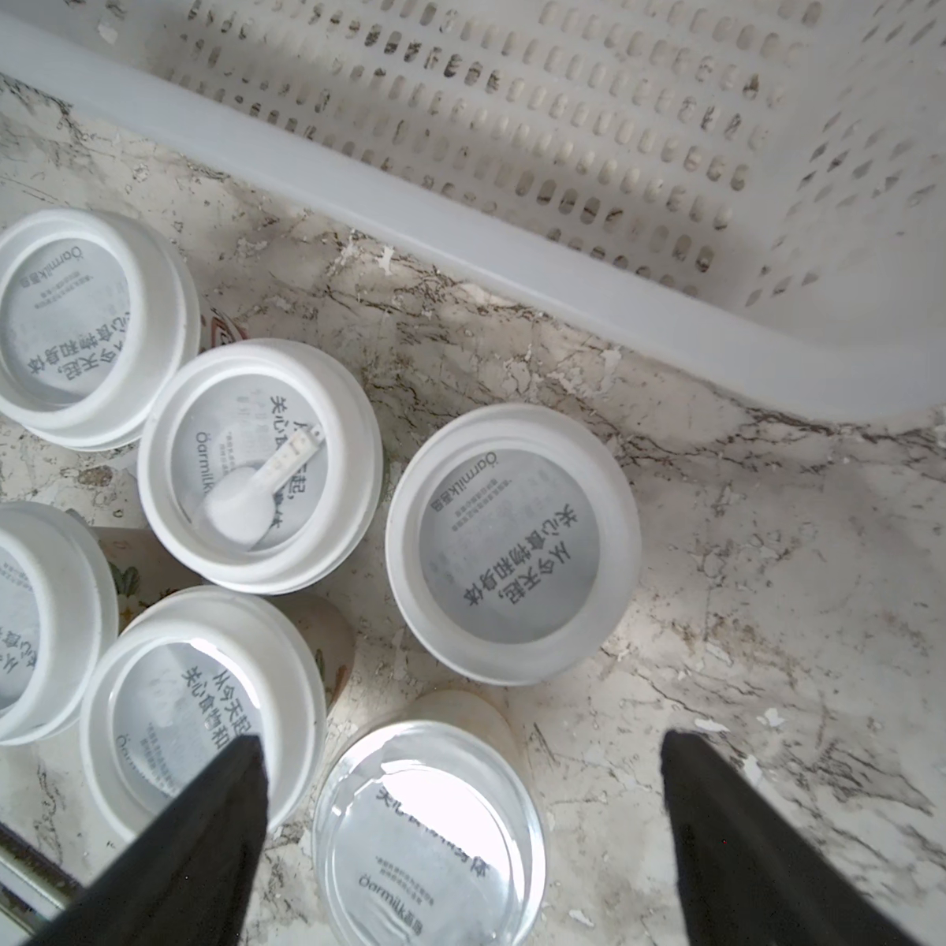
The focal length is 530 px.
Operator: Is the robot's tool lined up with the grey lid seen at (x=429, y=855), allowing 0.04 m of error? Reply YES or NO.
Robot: NO.
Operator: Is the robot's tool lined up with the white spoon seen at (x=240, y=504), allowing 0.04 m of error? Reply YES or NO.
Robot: NO.
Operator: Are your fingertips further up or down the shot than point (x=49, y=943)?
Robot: Up.
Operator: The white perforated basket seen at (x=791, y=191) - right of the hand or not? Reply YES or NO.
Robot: YES.
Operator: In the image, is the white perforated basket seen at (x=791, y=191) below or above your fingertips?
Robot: Above.
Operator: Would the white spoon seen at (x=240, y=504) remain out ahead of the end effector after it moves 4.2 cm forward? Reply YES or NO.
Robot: YES.
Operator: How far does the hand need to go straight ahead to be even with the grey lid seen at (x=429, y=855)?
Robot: ~2.9 cm.
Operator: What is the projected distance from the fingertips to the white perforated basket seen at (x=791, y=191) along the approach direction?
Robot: ~15.2 cm.
